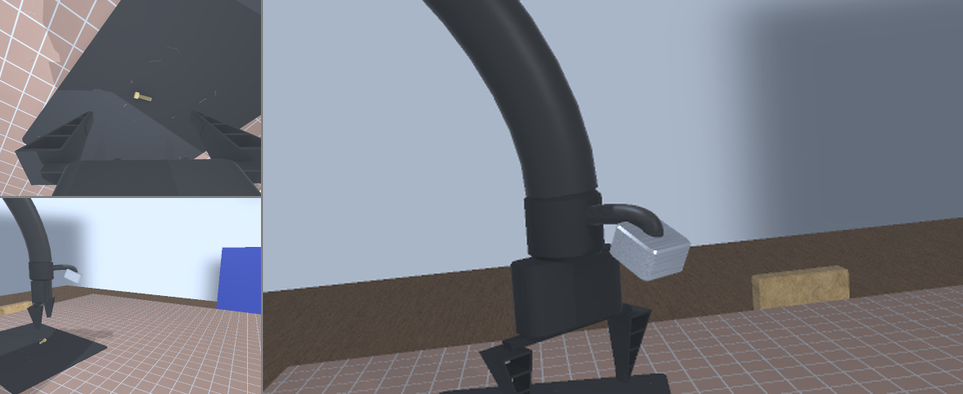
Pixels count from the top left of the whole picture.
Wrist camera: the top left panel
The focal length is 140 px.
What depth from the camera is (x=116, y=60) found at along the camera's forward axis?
16.0 cm

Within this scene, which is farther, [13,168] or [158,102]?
[13,168]

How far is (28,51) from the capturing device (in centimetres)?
15.5

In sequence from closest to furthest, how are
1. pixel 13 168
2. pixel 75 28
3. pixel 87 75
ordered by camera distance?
pixel 75 28, pixel 87 75, pixel 13 168

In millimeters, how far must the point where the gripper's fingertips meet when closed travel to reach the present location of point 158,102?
62

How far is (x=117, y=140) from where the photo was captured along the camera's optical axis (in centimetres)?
21.2

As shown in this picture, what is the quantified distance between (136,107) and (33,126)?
15.1 cm

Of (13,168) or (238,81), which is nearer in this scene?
(238,81)

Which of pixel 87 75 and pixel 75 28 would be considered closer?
pixel 75 28

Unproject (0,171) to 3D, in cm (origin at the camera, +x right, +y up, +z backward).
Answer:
(-22.6, -12.8, -24.1)

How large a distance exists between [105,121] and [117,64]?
8.3 cm

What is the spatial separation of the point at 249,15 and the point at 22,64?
254 mm

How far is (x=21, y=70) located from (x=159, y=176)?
7.47 inches

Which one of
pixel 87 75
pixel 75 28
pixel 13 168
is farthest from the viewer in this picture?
pixel 13 168

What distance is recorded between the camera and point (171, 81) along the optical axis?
172 millimetres

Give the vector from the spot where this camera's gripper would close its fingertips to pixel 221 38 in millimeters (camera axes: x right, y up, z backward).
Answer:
(89, 82, -22)

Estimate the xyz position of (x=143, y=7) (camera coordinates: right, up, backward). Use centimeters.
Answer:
(1.3, 9.0, -13.7)

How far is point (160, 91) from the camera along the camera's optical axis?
0.18m

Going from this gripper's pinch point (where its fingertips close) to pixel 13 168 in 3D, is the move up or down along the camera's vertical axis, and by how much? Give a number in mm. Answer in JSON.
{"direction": "down", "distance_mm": 106}

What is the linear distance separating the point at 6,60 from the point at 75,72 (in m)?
0.08

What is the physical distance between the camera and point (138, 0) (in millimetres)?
135

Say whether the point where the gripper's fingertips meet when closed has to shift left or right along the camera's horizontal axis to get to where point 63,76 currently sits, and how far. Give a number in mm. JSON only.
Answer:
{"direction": "left", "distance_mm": 93}

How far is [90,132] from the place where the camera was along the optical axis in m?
0.20

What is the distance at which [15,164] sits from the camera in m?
0.23

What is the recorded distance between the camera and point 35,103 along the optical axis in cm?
18.4

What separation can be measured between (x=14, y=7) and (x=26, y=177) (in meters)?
0.27

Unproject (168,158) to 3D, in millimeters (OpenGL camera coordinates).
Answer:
(64, -101, -231)
